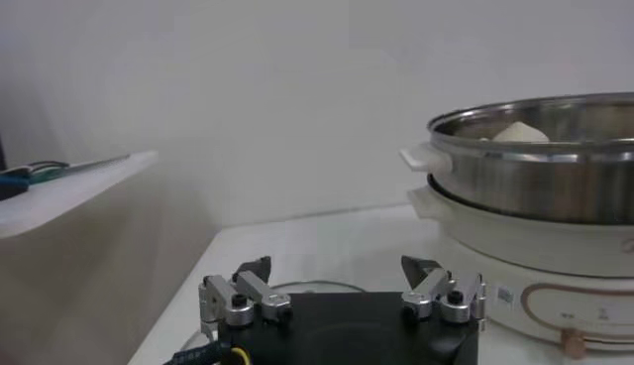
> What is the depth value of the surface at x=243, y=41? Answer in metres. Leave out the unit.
0.638
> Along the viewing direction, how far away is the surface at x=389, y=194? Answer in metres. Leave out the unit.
0.738
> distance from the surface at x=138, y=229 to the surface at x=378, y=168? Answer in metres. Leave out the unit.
0.578
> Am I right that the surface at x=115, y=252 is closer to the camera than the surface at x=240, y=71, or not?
no
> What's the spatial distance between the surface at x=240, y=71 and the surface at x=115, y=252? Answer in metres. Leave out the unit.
0.529
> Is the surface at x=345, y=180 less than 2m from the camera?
yes
